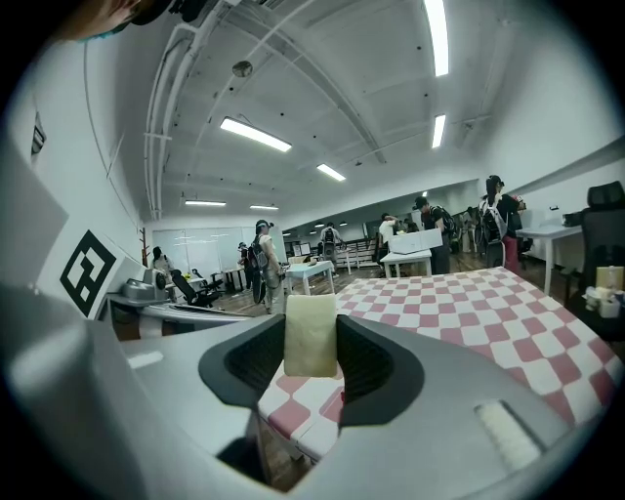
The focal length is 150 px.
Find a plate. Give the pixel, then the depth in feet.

I don't see any plate in this image.

Nearer to camera: the point at 361,314, or the pale food block at 310,338? Tell me briefly.

The pale food block at 310,338, I think.

